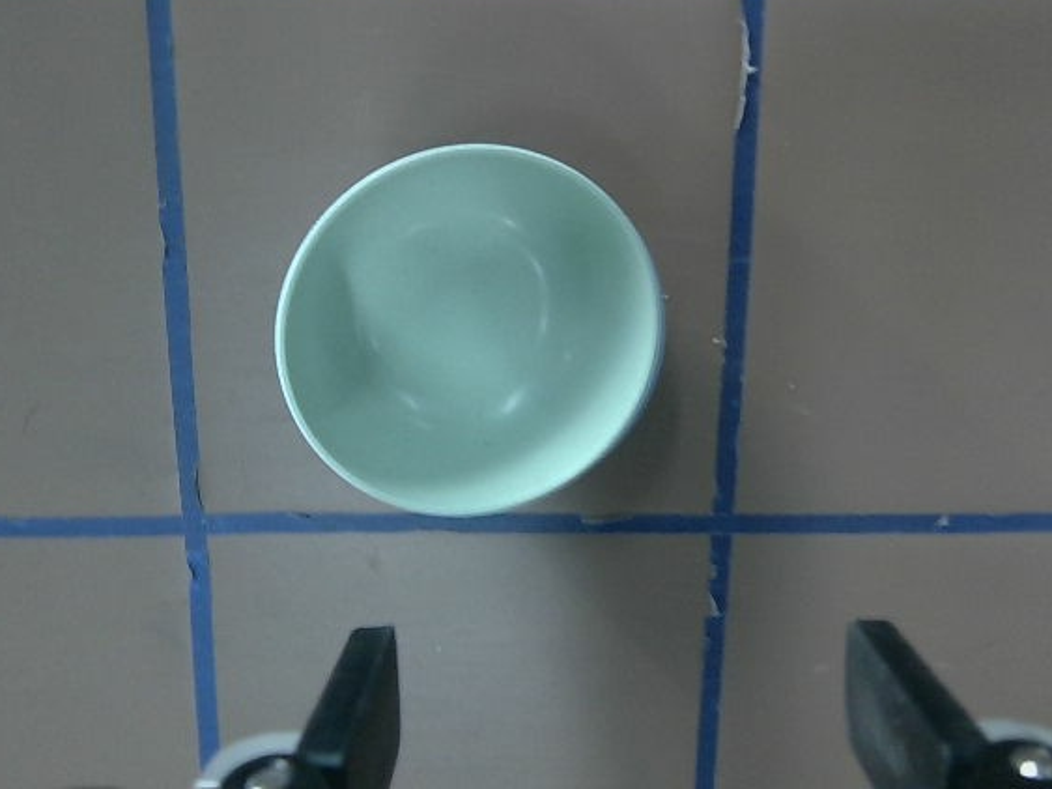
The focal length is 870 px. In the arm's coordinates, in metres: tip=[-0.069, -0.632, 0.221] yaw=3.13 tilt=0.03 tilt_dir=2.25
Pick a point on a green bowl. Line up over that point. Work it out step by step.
Green bowl: at (462, 331)
Where the gripper would land: (578, 428)
Error right in the picture ≈ -0.047 m
Error up in the picture ≈ 0.035 m
Picture right, in the arm's axes = (cos(yaw), sin(yaw)) = (cos(3.13), sin(3.13)) = (-1.000, 0.012)
Picture up, in the arm's axes = (-sin(yaw), cos(yaw)) = (-0.012, -1.000)
Move = error right × picture right + error up × picture up = -0.047 × (-1.000, 0.012) + 0.035 × (-0.012, -1.000) = (0.047, -0.036) m
Target = tip + move = (-0.069, -0.632) + (0.047, -0.036) = (-0.022, -0.668) m
Length of the move = √(0.047² + (-0.036)²) = 0.059 m
Lined up already (within 0.02 m)? 0.059 ≥ 0.02, so no
